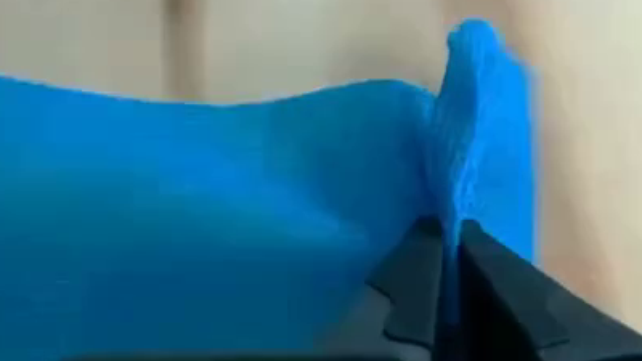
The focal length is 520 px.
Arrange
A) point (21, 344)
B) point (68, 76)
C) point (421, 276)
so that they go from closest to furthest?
point (421, 276)
point (21, 344)
point (68, 76)

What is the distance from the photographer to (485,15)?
0.170 metres

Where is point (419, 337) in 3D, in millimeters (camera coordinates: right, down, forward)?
(12, 18, 61)

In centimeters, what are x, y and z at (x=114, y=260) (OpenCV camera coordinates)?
(-4.8, 1.9, 13.1)

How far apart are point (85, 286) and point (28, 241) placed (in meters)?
0.017

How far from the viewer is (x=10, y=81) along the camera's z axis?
0.474 feet

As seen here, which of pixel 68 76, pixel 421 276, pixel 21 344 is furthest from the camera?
pixel 68 76

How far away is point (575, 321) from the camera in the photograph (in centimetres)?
6.1

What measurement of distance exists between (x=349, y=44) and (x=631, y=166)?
0.100 metres

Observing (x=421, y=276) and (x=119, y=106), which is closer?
(x=421, y=276)

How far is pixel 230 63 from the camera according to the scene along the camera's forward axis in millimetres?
156

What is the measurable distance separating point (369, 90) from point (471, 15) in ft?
0.174

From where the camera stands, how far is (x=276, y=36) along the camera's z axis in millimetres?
161

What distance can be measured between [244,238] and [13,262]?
0.168 ft

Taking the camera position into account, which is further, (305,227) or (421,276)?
(305,227)

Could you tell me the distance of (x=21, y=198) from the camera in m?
0.134

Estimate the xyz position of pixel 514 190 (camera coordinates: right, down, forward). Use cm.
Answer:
(5.6, 0.3, 14.4)

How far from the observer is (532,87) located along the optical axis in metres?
0.162

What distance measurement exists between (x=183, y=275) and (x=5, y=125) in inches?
2.30

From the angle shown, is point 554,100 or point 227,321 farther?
point 554,100

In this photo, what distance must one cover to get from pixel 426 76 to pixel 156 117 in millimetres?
80

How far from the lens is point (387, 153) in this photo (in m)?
0.141

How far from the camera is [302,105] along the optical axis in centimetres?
14.8
